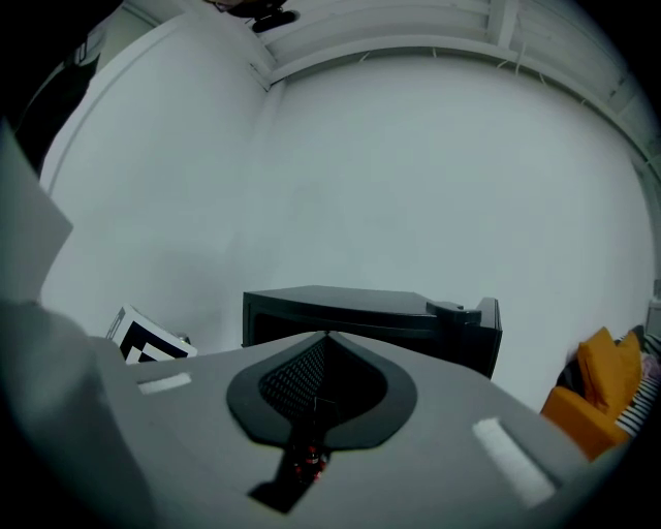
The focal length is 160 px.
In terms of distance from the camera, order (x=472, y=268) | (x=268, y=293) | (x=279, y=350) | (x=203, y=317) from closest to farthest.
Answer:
(x=279, y=350) < (x=268, y=293) < (x=472, y=268) < (x=203, y=317)

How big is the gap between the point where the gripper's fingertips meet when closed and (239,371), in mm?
64

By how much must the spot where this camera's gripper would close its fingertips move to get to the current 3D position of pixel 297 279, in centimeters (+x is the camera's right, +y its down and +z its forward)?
(-14.4, 3.4, 60.7)

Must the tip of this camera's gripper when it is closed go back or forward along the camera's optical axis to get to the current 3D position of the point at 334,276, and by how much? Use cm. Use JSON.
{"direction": "forward", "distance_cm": 55.8}

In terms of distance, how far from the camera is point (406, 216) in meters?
0.586

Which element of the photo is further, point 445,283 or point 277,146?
point 277,146

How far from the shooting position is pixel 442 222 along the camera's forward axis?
1.753 ft

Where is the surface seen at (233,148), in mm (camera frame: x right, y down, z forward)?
(-642, -750, 807)

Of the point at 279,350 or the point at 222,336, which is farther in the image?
the point at 222,336

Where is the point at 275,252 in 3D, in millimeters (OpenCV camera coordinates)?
(-278, -41, 760)

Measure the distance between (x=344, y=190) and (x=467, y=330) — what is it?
0.683m

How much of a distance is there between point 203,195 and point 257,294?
0.821 metres

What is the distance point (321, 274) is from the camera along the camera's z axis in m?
0.682

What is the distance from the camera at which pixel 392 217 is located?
604 millimetres

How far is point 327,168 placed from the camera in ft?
2.349

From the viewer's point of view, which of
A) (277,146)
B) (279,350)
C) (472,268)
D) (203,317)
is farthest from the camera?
(277,146)

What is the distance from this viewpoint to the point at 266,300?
0.266m

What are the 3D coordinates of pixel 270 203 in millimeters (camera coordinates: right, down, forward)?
(-332, -318, 799)

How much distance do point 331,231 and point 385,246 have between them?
0.801 feet

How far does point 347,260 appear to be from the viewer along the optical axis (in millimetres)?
651

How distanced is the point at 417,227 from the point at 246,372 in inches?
26.27

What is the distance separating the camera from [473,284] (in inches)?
18.77

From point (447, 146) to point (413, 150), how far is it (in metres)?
0.176

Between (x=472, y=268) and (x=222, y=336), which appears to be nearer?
(x=472, y=268)

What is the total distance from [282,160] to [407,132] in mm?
700

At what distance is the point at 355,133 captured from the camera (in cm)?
68.8

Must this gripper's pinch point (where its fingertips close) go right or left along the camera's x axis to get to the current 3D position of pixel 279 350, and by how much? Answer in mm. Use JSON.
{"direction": "left", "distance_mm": 20}
